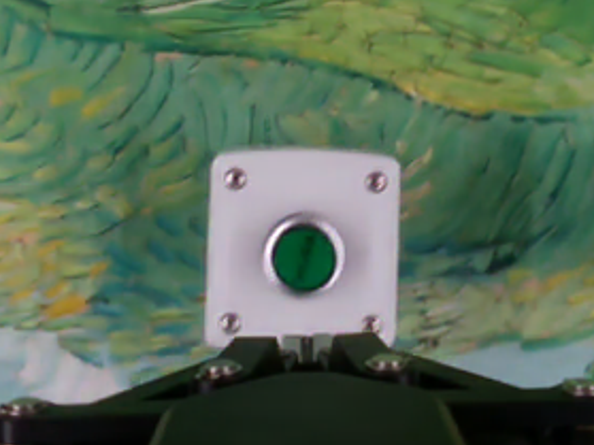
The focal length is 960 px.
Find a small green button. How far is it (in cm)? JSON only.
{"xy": [305, 250], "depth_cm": 32.3}
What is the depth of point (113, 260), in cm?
41.2
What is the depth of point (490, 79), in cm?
41.6
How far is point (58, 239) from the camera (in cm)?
41.1
